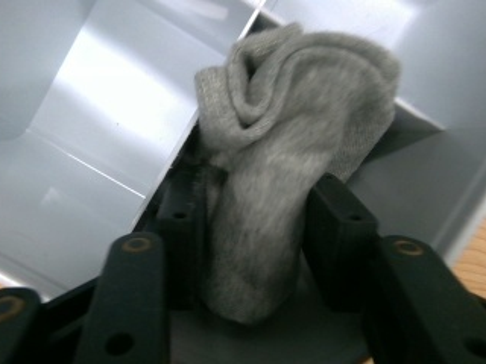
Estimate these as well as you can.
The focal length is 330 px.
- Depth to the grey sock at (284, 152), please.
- around 3.1 inches
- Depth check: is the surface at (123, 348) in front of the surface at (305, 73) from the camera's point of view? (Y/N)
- Y
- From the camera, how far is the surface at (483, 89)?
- around 3.4 inches
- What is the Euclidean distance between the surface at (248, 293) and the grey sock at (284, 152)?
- around 1.4 inches
